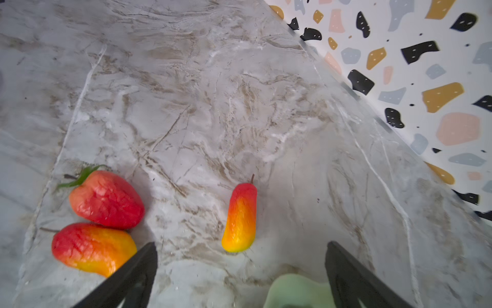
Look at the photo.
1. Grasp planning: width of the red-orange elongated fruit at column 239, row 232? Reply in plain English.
Best guess: 3.5 centimetres.
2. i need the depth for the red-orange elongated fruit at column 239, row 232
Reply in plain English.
It's about 20.4 centimetres away.
